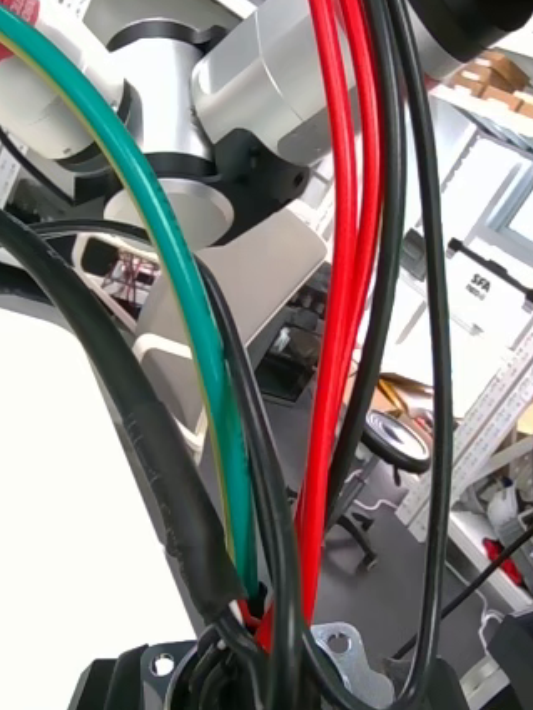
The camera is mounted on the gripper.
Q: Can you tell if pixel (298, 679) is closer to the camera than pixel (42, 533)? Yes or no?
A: yes
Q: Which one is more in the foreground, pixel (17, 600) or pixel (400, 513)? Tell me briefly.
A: Pixel (17, 600), by the look of it.
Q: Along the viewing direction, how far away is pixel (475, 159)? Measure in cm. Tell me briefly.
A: That's 363.8 cm.
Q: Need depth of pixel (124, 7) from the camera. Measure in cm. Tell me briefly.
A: The depth is 260.7 cm.
